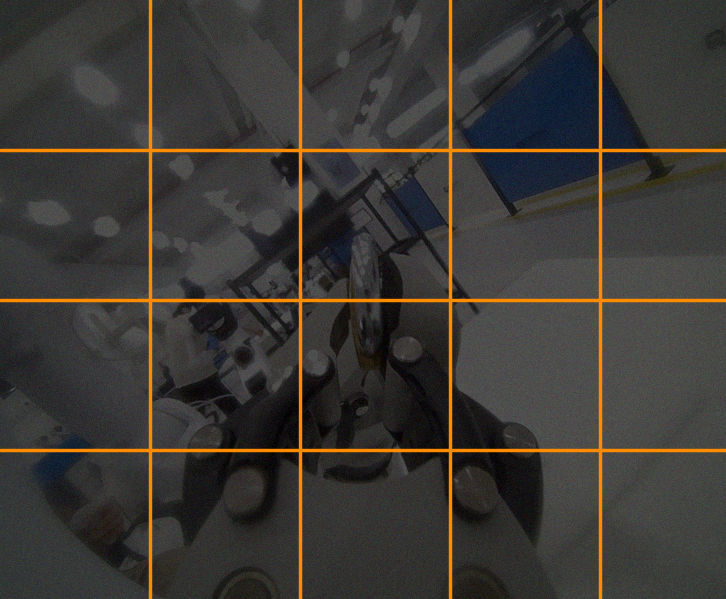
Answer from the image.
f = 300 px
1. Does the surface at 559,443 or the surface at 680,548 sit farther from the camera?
The surface at 559,443.
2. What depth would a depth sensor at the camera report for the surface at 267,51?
305.3 centimetres.
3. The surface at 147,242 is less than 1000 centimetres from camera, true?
Yes.
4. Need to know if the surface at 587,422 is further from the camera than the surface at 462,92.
No.
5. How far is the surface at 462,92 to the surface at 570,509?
612.7 centimetres.
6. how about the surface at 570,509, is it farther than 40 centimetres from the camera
No.
